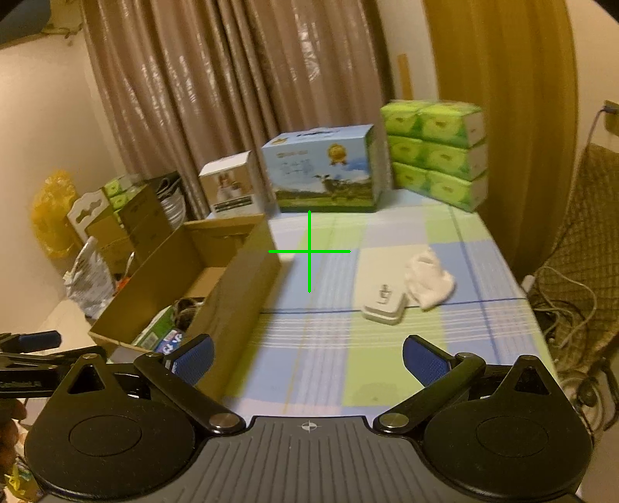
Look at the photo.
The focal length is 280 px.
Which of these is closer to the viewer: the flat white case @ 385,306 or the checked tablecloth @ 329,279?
The flat white case.
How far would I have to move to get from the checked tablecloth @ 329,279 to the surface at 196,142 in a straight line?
About 1475 mm.
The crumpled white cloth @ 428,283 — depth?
About 448 mm.
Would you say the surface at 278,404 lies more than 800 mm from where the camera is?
No.
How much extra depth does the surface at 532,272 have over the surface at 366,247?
About 276 mm.
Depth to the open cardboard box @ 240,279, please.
About 454 mm.
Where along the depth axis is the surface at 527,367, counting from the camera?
About 66 mm.
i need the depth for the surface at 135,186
About 1364 mm.
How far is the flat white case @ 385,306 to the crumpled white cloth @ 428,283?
About 85 mm.
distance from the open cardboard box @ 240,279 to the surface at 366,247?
About 288 mm.
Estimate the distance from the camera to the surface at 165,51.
About 1197 mm.
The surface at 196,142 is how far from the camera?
About 1570 mm.
